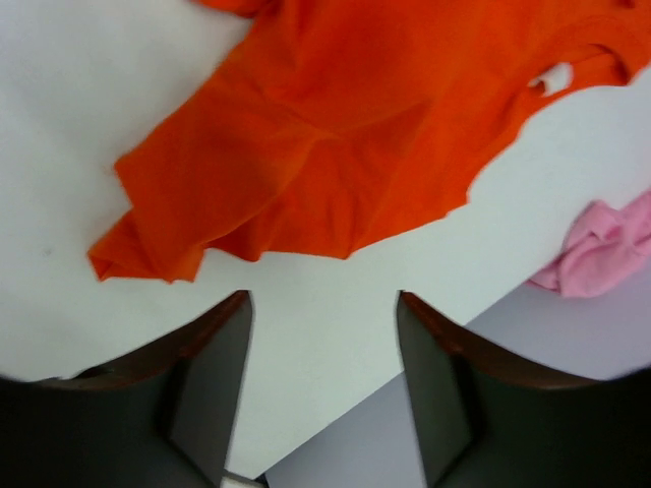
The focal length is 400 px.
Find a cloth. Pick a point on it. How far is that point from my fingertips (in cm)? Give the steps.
Where the fingertips would meet: pixel (322, 298), depth ≈ 14.9 cm
Cloth: pixel (606, 246), depth ≈ 45.5 cm
Forward = object depth − fingertip depth = 45.5 − 14.9 = 30.6 cm
Right of the fingertips ≈ 32.7 cm
Down from the fingertips ≈ -1.6 cm
Straight-line distance = √(forward² + right² + down²) = √(30.6² + 32.7² + (-1.6)²) = 44.8 cm
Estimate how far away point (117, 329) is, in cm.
25.7
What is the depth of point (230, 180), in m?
0.201
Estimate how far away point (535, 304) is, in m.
0.533
